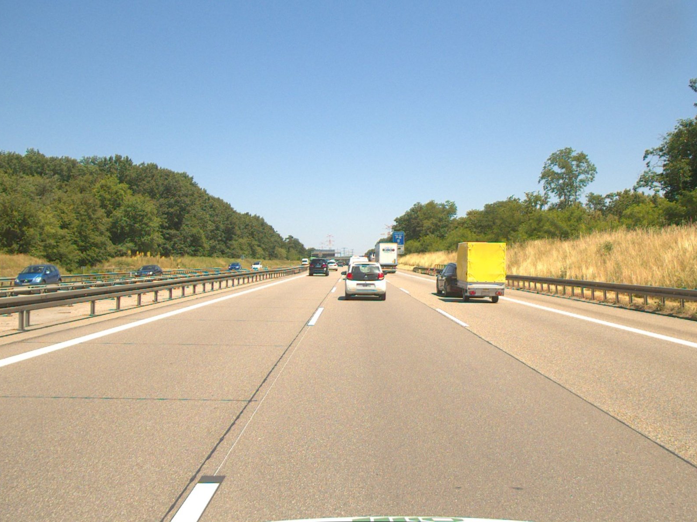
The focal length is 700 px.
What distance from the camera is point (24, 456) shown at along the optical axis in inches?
222

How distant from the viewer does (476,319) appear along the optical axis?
1906 cm

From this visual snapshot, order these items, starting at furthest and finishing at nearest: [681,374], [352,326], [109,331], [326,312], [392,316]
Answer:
[326,312] → [392,316] → [352,326] → [109,331] → [681,374]

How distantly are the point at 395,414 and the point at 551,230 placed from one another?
54.6 meters

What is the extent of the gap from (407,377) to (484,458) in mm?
4000

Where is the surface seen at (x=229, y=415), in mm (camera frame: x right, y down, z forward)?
(-1184, 1467, 7062)

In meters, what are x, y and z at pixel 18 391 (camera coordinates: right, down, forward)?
(-3.75, 1.42, 8.13)

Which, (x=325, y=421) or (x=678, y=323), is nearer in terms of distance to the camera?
(x=325, y=421)

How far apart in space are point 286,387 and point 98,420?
96.0 inches

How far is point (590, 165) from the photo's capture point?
246ft

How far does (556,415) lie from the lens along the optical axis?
704cm

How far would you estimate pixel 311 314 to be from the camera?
66.7ft

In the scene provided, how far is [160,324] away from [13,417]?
9999mm

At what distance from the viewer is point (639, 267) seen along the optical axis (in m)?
30.2

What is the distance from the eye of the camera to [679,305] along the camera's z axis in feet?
72.4

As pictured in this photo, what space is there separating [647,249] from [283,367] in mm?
26812

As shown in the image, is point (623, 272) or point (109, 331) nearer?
point (109, 331)

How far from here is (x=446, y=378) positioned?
30.6ft

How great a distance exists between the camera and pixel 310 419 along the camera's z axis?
6933 millimetres

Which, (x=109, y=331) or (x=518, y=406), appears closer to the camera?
(x=518, y=406)

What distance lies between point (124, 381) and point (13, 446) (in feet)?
10.5

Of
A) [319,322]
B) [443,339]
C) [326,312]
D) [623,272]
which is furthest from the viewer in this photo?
[623,272]

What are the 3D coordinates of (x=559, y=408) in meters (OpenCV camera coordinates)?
(2.26, 1.51, 7.47)
